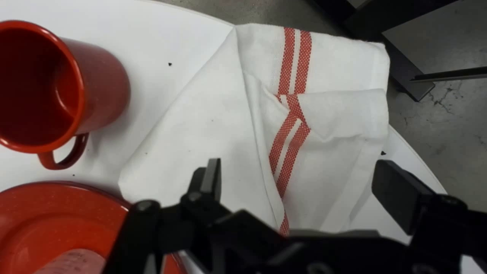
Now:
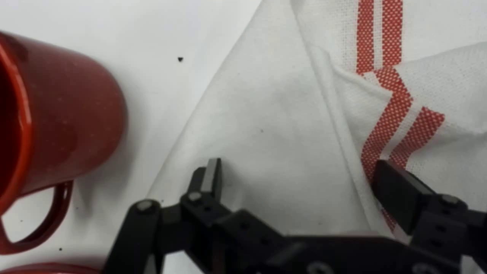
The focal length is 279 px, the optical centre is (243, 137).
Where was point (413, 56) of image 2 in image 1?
[312, 89]
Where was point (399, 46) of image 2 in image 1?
[305, 82]
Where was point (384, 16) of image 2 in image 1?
[299, 62]
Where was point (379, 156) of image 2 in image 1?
[282, 147]
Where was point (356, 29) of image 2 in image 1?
[281, 67]
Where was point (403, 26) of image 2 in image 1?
[308, 70]
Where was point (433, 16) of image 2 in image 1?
[327, 67]
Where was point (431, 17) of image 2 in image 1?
[326, 67]
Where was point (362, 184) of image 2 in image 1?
[268, 161]
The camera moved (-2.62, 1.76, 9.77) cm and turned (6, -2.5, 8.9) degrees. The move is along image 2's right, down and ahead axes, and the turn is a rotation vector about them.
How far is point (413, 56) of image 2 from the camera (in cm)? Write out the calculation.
In image 1: (312, 89)
Lens distortion: small
With the camera's turn undone = (312, 89) rotated by (-6, 2.5, -8.9) degrees = (318, 107)
Disparity in x = 318 − 413 = -95 px
Pixels from centre = 318 − 243 = 75 px
Depth = (focal length × move right − pixels from centre × move ahead) ÷ disparity = (279 × (-2.62) − 75 × 9.77) ÷ (-95) = (-730.98 − 732.75) ÷ (-95) = -1463.73 ÷ (-95) = 15.4 cm
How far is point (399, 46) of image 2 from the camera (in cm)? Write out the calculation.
In image 1: (305, 82)
Lens distortion: small
With the camera's turn undone = (305, 82) rotated by (-6, 2.5, -8.9) degrees = (310, 102)
Disparity in x = 310 − 399 = -89 px
Pixels from centre = 310 − 243 = 67 px
Depth = (focal length × move right − pixels from centre × move ahead) ÷ disparity = (279 × (-2.62) − 67 × 9.77) ÷ (-89) = (-730.98 − 654.59) ÷ (-89) = -1385.57 ÷ (-89) = 15.6 cm
